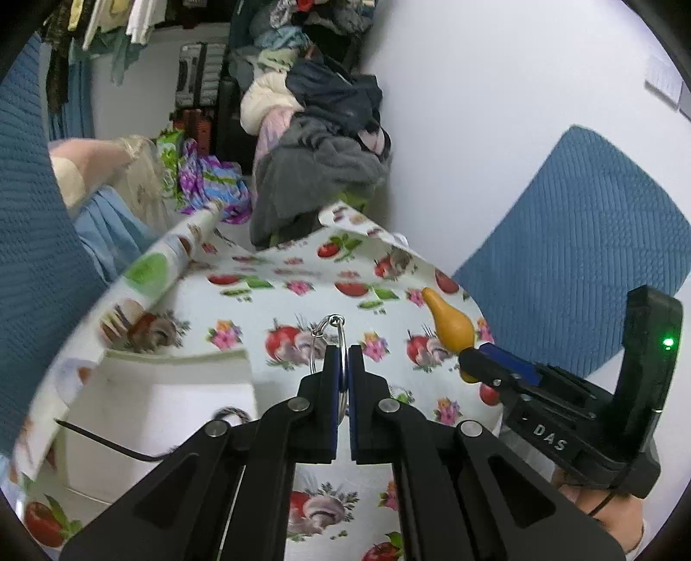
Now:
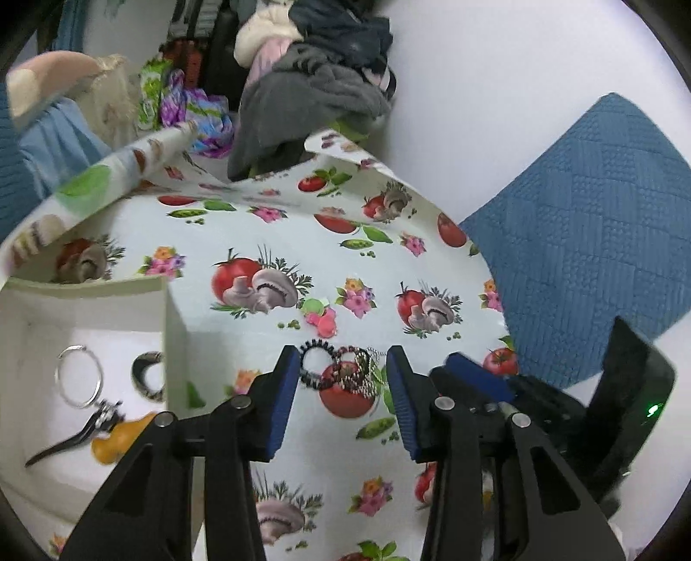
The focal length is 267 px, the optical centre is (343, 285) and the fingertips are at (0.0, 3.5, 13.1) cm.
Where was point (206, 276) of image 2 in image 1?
[260, 341]
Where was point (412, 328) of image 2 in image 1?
[419, 365]
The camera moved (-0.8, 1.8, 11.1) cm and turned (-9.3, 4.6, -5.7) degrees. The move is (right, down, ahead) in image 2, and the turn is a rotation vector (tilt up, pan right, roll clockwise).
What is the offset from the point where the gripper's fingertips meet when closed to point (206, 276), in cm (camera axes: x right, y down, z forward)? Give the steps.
Same point in image 1: (260, 341)
Lens distortion: too large to triangulate
Depth by eye: about 26.8 cm
Right of the camera: about -15.1 cm
Down from the camera: about -1.0 cm
Offset = (right, down, depth) - fingertips = (-15.1, -1.0, 26.8) - (0.0, 3.5, 13.1) = (-15.1, -4.5, 13.7) cm
Between the fingers? no
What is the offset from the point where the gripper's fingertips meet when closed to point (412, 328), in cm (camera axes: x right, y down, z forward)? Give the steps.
Same point in image 1: (419, 365)
Lens distortion: too large to triangulate
Depth by eye: about 35.8 cm
Right of the camera: about 9.7 cm
Down from the camera: about 6.0 cm
Offset = (right, down, depth) - fingertips = (9.7, 6.0, 35.8) - (0.0, 3.5, 13.1) = (9.7, 2.5, 22.7) cm
Between the fingers? no
